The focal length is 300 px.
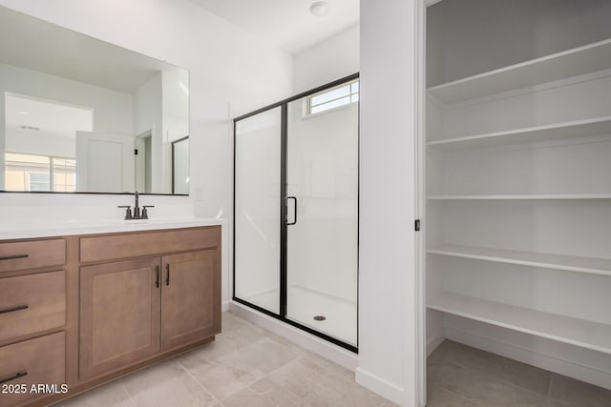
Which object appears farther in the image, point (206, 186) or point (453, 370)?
point (206, 186)

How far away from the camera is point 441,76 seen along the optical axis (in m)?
2.36

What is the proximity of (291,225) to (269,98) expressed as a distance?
164 centimetres

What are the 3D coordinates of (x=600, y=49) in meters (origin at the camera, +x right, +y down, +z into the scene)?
(1.42, -0.74, 1.44)

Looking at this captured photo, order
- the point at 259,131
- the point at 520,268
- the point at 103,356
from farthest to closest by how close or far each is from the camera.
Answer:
1. the point at 259,131
2. the point at 520,268
3. the point at 103,356

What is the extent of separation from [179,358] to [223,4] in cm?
290

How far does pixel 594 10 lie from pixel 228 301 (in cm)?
341

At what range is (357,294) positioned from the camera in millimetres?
1949

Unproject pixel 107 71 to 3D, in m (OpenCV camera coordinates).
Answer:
(-1.45, -0.97, 2.20)

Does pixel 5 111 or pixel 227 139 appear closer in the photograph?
pixel 5 111

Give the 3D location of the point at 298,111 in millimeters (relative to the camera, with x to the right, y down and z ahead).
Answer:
(-58, -740, 2420)

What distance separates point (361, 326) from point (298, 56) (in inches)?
121

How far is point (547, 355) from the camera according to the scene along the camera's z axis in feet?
6.23

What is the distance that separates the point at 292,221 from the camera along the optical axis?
8.14 feet

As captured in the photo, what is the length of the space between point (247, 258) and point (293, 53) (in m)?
2.45

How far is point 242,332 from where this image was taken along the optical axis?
7.97 feet

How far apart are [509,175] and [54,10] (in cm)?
321

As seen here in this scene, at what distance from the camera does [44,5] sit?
6.30ft

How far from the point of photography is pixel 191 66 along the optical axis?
266 cm

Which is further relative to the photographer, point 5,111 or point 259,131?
point 259,131

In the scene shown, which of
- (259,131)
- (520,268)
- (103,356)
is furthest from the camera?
(259,131)

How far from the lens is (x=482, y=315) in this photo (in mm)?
1795

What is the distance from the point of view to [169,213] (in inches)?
98.3
